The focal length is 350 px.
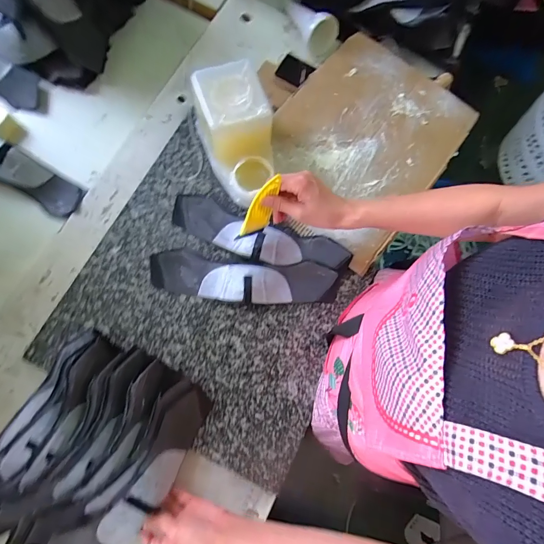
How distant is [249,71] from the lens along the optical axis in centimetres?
55.6

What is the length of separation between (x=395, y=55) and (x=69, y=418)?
2.935 ft

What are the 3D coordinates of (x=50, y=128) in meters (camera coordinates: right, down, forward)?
(-0.431, -0.278, 0.665)

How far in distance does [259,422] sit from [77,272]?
0.397m

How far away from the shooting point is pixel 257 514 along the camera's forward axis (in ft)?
1.727

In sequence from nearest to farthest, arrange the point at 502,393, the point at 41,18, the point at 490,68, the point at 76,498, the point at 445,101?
the point at 502,393
the point at 76,498
the point at 41,18
the point at 445,101
the point at 490,68

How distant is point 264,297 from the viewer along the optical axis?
58.0 centimetres

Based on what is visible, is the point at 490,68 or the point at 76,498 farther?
the point at 490,68

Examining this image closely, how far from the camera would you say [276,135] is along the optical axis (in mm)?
643

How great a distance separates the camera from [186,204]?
24.00 inches

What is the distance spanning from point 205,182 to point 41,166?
30.2cm

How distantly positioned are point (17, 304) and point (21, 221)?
0.179 m

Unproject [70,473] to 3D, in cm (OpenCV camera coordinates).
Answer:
(-27.1, 27.2, 45.5)

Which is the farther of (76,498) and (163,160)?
(163,160)

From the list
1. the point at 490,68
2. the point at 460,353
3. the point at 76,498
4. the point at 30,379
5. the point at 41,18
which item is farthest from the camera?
the point at 490,68

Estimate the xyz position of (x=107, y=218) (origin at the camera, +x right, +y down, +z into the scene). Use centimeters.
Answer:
(-29.4, -9.6, 61.2)

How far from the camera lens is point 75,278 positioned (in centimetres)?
57.3

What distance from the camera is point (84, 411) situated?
48.1cm

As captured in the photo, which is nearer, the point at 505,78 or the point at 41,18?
the point at 41,18

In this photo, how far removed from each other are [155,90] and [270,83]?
0.767 ft

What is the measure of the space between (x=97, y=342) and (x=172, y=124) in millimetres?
425

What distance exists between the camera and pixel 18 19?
2.031ft

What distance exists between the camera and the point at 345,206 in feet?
1.598
